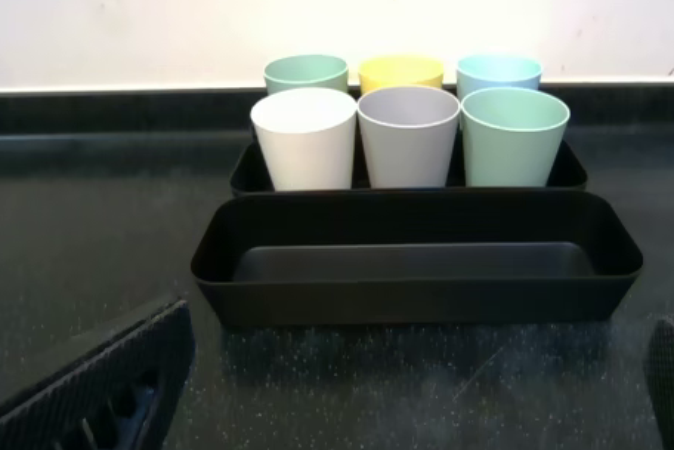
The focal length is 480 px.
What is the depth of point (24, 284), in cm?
34.8
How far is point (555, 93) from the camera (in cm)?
56.9
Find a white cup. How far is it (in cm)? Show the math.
Pixel: (305, 116)
Endpoints: (257, 139), (353, 139)
Size in the image = 353 − 257 = 96 px
Actual size ≈ 7.3 cm
Depth = focal length × actual size ÷ size in the image = 480 × 7.3 ÷ 96 = 36.5 cm
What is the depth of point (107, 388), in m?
0.08
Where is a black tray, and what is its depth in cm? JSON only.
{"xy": [461, 255], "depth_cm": 37.1}
